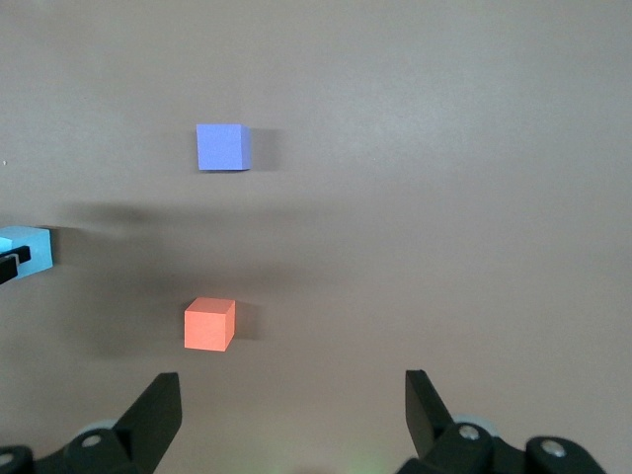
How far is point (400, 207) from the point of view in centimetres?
57.9

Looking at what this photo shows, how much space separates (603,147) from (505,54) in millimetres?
200

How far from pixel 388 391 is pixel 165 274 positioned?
419 millimetres

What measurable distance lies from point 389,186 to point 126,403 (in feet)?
1.92

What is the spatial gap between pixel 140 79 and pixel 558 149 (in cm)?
61.7

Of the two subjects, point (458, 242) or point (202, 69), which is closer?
point (202, 69)

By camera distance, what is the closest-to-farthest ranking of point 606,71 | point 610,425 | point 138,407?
point 138,407
point 606,71
point 610,425

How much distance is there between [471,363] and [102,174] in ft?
2.17

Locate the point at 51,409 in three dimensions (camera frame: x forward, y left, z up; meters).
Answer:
(0.673, 0.474, -0.304)

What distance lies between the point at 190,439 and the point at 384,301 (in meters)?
0.43

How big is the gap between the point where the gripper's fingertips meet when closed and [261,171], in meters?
0.45

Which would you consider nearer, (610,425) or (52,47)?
(52,47)

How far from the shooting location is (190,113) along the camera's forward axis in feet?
1.83

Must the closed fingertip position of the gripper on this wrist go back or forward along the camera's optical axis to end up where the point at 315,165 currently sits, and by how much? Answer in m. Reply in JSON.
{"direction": "forward", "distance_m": 0.406}

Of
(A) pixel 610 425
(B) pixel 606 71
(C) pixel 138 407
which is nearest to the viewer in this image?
(C) pixel 138 407

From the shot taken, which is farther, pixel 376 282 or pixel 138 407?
pixel 376 282

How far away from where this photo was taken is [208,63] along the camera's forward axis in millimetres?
543

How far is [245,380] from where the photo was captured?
65.0 centimetres

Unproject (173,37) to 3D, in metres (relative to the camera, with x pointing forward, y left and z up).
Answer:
(0.537, 0.206, 0.286)

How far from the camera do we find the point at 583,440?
25.77 inches

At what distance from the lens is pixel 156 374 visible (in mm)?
652

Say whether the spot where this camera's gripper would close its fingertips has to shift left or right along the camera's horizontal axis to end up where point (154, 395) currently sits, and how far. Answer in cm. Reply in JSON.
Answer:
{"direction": "left", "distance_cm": 4.4}

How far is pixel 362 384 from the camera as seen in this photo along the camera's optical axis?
64.5 cm

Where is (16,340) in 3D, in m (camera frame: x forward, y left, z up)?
(0.646, 0.516, -0.174)

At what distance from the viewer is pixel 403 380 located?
2.102 feet

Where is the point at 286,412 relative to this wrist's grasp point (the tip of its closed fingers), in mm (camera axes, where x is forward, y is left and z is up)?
(497, 44, -242)

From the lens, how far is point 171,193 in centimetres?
58.5
